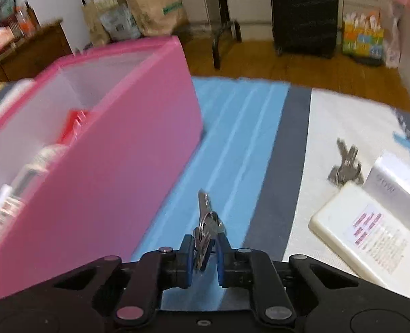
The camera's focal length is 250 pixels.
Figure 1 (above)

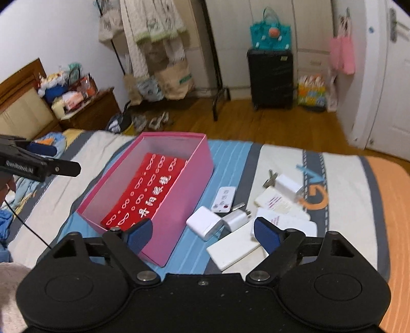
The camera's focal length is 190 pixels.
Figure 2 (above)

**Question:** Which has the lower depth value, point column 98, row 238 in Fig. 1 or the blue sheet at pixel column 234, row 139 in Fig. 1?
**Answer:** Point column 98, row 238 in Fig. 1 is nearer the lens.

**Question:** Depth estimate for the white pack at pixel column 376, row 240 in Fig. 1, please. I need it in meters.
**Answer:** Roughly 0.160 m.

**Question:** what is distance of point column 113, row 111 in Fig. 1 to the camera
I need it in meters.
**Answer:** Estimated at 0.150 m.

